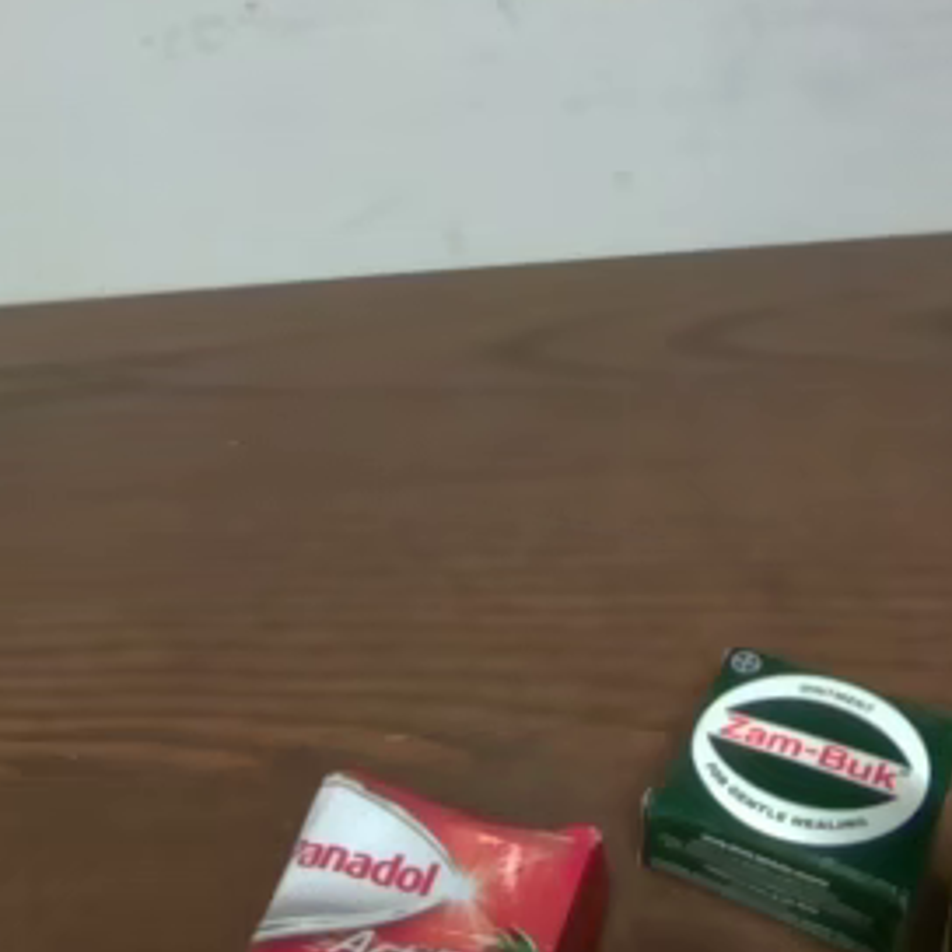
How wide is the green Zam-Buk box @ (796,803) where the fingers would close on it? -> About 0.060m.
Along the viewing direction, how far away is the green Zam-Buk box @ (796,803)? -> About 0.266m.
